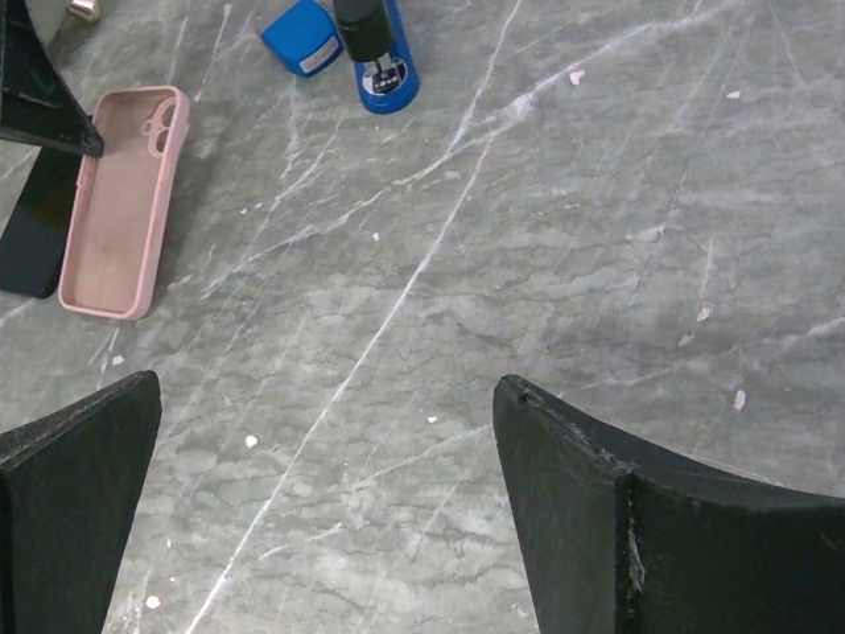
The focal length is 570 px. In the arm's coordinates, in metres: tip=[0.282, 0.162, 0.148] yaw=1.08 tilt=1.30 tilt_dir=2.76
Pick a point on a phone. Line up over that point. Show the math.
Phone: pixel (24, 264)
Going straight down, the gripper lands at: (444, 464)
Offset right in the image ~ -0.290 m
Offset up in the image ~ 0.153 m
Image right, in the arm's axes = (cos(yaw), sin(yaw)) = (cos(1.08), sin(1.08)) = (0.471, 0.882)
Image up, in the arm's axes = (-sin(yaw), cos(yaw)) = (-0.882, 0.471)
Move = offset right * image right + offset up * image up = -0.290 * (0.471, 0.882) + 0.153 * (-0.882, 0.471) = (-0.272, -0.184) m
Goal = tip + move = (0.282, 0.162) + (-0.272, -0.184) = (0.010, -0.022) m
Distance to move = sqrt((-0.272)**2 + (-0.184)**2) = 0.328 m
Lined up before the move (within 0.02 m)? 0.328 >= 0.02, so no
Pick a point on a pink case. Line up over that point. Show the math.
Pink case: pixel (141, 118)
Going straight down, the gripper lands at: (444, 464)
Offset right in the image ~ -0.175 m
Offset up in the image ~ 0.225 m
Image right, in the arm's axes = (cos(yaw), sin(yaw)) = (cos(1.08), sin(1.08)) = (0.471, 0.882)
Image up, in the arm's axes = (-sin(yaw), cos(yaw)) = (-0.882, 0.471)
Move = offset right * image right + offset up * image up = -0.175 * (0.471, 0.882) + 0.225 * (-0.882, 0.471) = (-0.281, -0.048) m
Goal = tip + move = (0.282, 0.162) + (-0.281, -0.048) = (0.001, 0.114) m
Distance to move = sqrt((-0.281)**2 + (-0.048)**2) = 0.285 m
Lined up before the move (within 0.02 m)? 0.285 >= 0.02, so no
